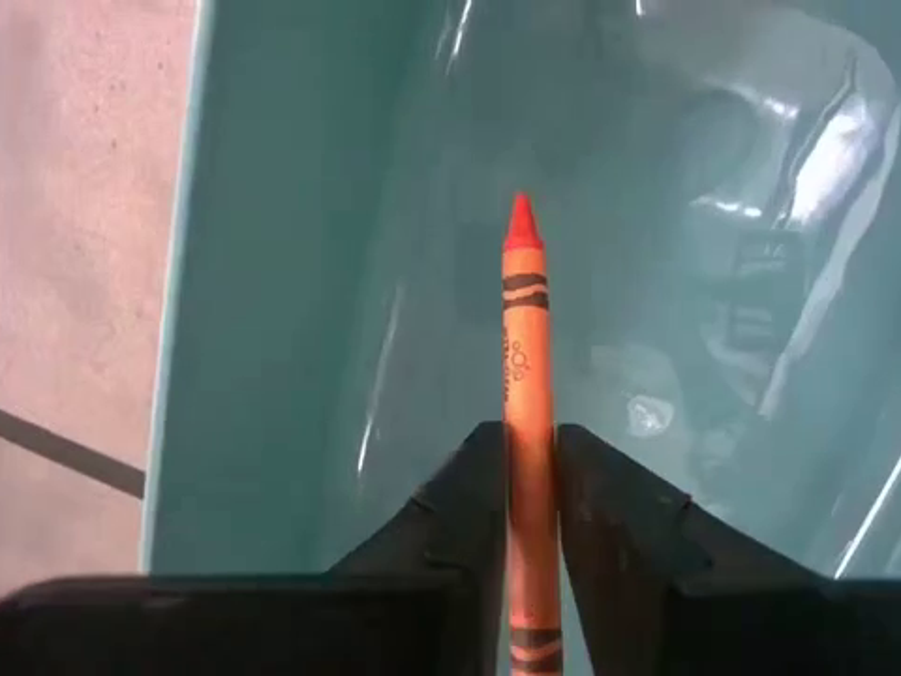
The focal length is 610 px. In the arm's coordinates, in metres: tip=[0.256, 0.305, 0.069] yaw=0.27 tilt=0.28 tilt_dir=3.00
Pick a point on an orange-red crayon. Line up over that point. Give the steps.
Orange-red crayon: pixel (520, 406)
Going straight down, the gripper lands at: (572, 359)
Offset right in the picture ≈ -0.001 m
Offset up in the picture ≈ 0.010 m, ignoring height (the point only appears below the landing spot because of the viewpoint)
Picture right, in the arm's axes = (cos(yaw), sin(yaw)) = (cos(0.27), sin(0.27)) = (0.964, 0.267)
Picture up, in the arm's axes = (-sin(yaw), cos(yaw)) = (-0.267, 0.964)
Move = offset right · picture right + offset up · picture up = -0.001 · (0.964, 0.267) + 0.010 · (-0.267, 0.964) = (-0.004, 0.009) m
Target = tip + move = (0.256, 0.305) + (-0.004, 0.009) = (0.252, 0.314) m
Distance to move = √((-0.004)² + 0.009²) = 0.010 m
Lined up to begin with (within 0.02 m)? 0.010 < 0.02, so yes
